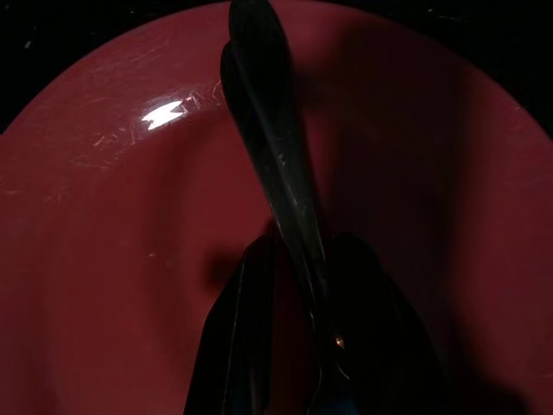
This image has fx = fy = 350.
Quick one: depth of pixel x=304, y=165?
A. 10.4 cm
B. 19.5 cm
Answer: A. 10.4 cm
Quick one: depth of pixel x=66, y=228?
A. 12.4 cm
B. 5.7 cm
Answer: A. 12.4 cm
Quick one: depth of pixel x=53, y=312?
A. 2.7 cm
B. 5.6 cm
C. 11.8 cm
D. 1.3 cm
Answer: C. 11.8 cm
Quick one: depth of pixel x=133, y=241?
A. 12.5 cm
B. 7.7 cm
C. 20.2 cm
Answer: A. 12.5 cm
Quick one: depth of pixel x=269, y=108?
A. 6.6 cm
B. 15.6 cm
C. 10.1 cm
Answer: C. 10.1 cm
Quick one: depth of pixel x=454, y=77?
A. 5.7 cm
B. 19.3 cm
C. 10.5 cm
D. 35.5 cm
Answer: C. 10.5 cm
